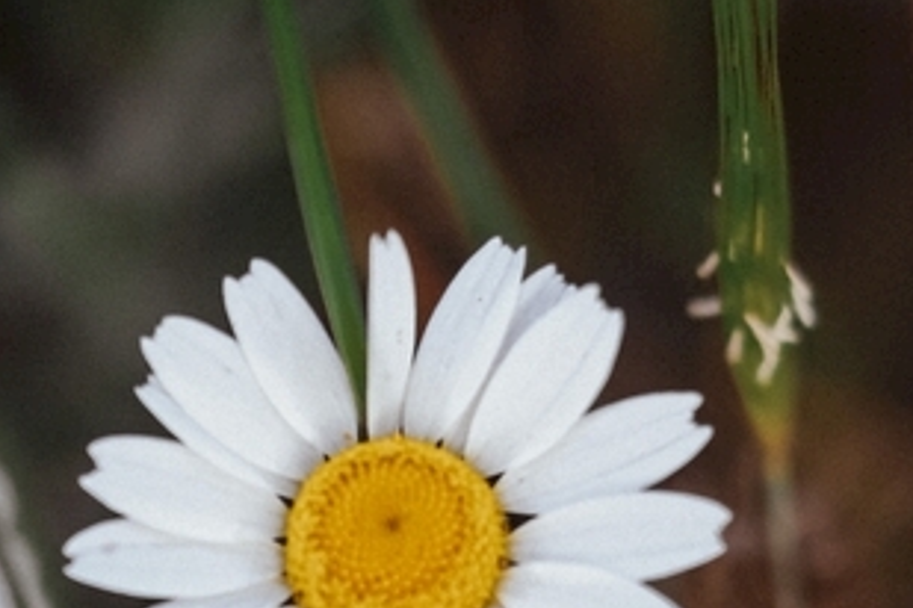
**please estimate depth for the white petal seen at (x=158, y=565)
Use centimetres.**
19.6 cm

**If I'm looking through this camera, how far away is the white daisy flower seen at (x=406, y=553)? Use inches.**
7.8 in

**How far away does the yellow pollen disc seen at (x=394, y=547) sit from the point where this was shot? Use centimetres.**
19.8 cm

